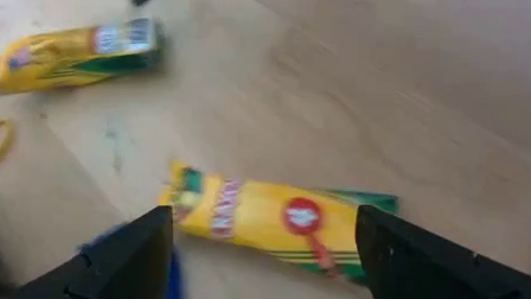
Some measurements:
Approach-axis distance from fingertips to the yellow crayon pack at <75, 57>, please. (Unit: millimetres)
119 millimetres
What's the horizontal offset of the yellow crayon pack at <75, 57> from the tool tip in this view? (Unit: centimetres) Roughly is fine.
9 centimetres left
